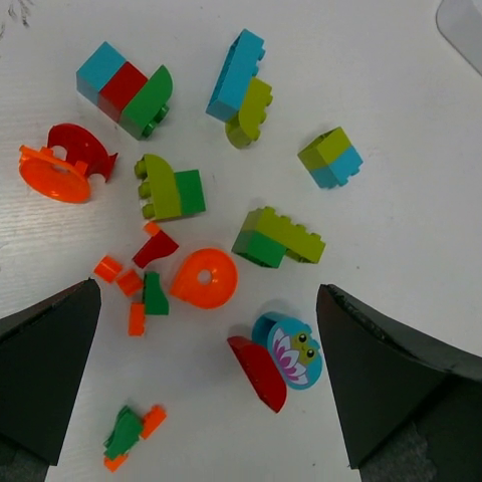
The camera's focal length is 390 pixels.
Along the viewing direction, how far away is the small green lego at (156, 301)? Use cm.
around 29.7 centimeters
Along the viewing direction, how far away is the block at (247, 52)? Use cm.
around 30.6 centimeters
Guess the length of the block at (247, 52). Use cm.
around 7.0 centimeters
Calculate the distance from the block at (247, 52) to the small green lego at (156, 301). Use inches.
around 8.1 inches
